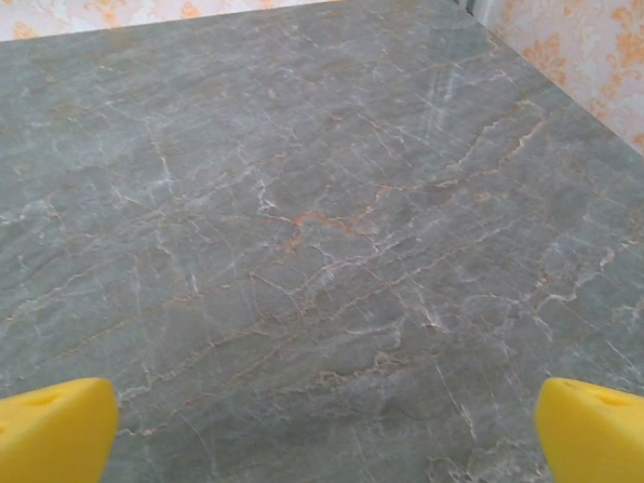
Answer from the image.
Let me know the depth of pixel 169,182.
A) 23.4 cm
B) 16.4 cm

A

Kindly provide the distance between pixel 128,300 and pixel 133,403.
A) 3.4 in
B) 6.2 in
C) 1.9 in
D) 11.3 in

C

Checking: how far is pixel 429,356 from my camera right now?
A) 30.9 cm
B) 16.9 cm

B

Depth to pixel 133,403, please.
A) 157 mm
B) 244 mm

A

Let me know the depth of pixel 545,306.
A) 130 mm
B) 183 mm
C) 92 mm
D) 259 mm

B

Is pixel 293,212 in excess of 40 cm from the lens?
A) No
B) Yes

A

